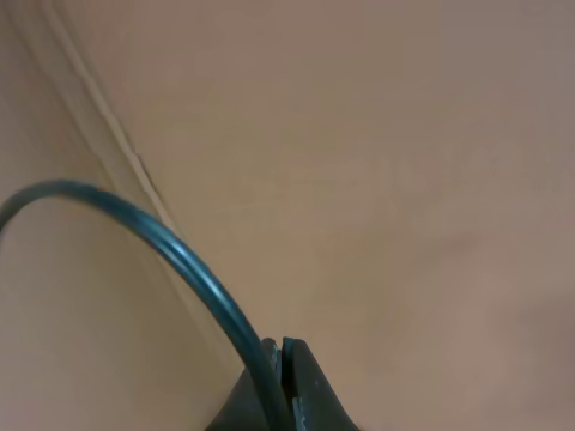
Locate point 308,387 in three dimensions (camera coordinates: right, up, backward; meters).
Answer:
(0.004, -0.030, -0.068)

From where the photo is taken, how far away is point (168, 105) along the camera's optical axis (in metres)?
0.356

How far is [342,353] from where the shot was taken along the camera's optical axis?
1.328ft

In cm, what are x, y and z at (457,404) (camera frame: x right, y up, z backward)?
(15.5, -17.2, -35.3)

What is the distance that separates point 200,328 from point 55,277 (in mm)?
224

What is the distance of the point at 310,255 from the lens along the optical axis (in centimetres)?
34.8

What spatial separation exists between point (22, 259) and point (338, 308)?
13.55 inches

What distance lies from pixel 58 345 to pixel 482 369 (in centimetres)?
45.0

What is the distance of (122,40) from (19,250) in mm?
252

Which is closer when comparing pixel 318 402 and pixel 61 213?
pixel 318 402

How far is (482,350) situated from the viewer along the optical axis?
30.9cm

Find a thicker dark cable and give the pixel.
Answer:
(145, 228)

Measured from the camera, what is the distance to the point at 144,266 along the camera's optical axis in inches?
20.47

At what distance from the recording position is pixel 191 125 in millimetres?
353

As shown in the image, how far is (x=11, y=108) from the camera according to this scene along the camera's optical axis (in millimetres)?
403

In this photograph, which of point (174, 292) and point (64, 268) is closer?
point (64, 268)

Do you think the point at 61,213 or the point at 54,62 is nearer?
the point at 54,62

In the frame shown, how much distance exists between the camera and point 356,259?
1.059ft
